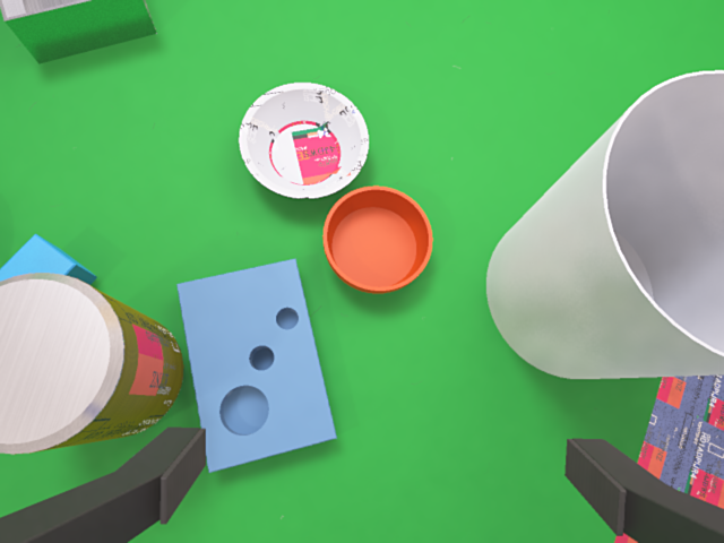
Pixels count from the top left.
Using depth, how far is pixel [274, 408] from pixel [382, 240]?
0.13 meters
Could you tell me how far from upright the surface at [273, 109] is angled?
33°
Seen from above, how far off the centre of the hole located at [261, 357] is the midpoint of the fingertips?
0.07 meters
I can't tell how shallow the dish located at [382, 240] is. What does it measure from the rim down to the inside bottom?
0.02 meters
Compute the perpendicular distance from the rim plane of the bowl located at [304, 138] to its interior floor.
0.02 meters
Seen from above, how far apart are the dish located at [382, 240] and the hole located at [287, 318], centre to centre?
0.08 meters
